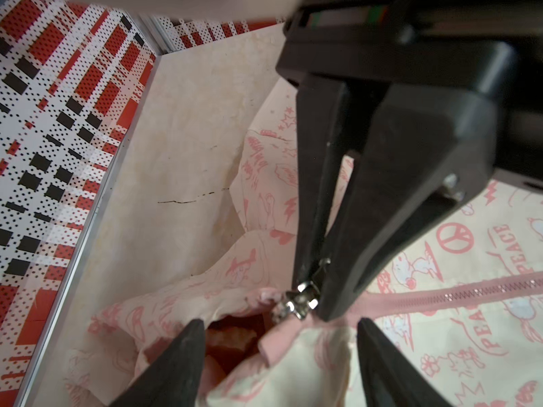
<question>Say the depth of pixel <155, 219>. Measure in inches. Number only.</question>
<answer>13.3</answer>
<question>I'd like the distance from the camera to pixel <192, 370>. Measure in inches. Number only.</question>
<answer>3.4</answer>
<question>what depth is pixel <512, 226> at
Measure in inches. Number only.</question>
<answer>8.1</answer>
<question>depth from camera for pixel <325, 212>
Measure in inches. Number only.</question>
<answer>3.4</answer>
<question>From the camera, how far is pixel <45, 191> in inches? Number only.</question>
<answer>14.4</answer>
